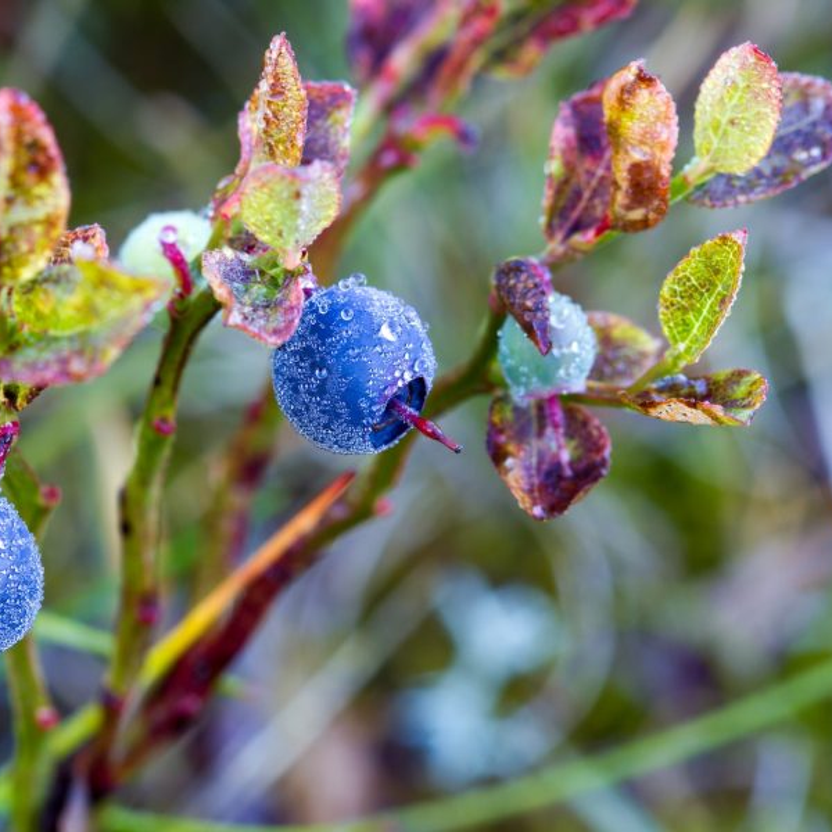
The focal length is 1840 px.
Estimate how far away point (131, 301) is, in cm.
7.1
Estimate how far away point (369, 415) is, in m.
0.077
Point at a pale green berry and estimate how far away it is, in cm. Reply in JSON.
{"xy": [552, 364], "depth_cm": 8.4}
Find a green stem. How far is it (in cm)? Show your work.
Pixel: (150, 509)
Opposite edges: (104, 763), (196, 293)
Apparent span = sqrt((196 - 104)**2 + (763 - 293)**2) = 479 px
Real span ~ 2.4 cm
Distance from the camera = focal length * real span / apparent span = 1840 * 2.4 / 479 = 9.2 cm
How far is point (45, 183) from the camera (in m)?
0.071
